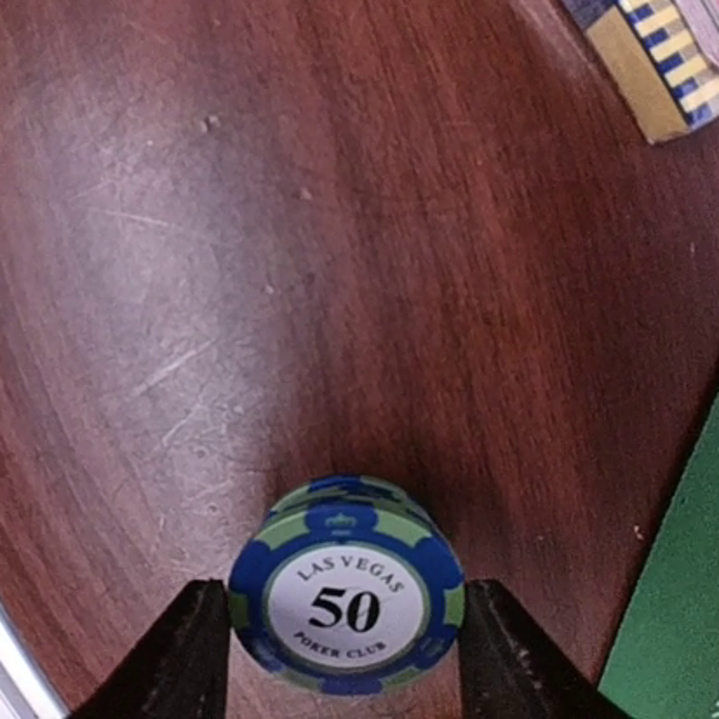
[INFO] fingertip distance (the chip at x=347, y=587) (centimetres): 1.2
